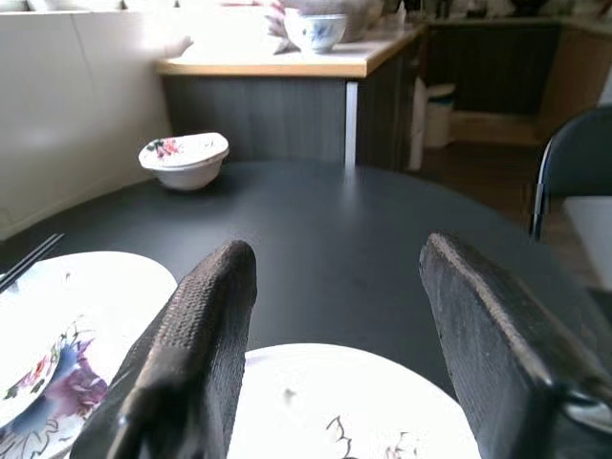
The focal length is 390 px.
<question>Relative to the camera, is pixel (485, 422) nearer than pixel (356, 163)?</question>
<answer>yes</answer>
<question>Seen from the camera, which is farther off, pixel (451, 331) or pixel (81, 249)?</question>
<answer>pixel (81, 249)</answer>
<question>Between pixel (163, 18) and pixel (31, 283), how far is it, in cm?</question>
<answer>64.5 centimetres</answer>
<question>Between pixel (357, 230) and pixel (163, 18), which is at greater depth?</question>
<answer>pixel (163, 18)</answer>
<question>Is the separation between pixel (31, 283) and the camera under 20 centimetres?</question>
<answer>no</answer>
<question>How far apart are pixel (485, 422) and pixel (451, 331) in real space, point to point, in cm?</question>
<answer>1.9 centimetres</answer>
<question>Roughly how far is pixel (356, 163) from pixel (81, 249) in the actual scene, in cm?</question>
<answer>45.3 centimetres</answer>
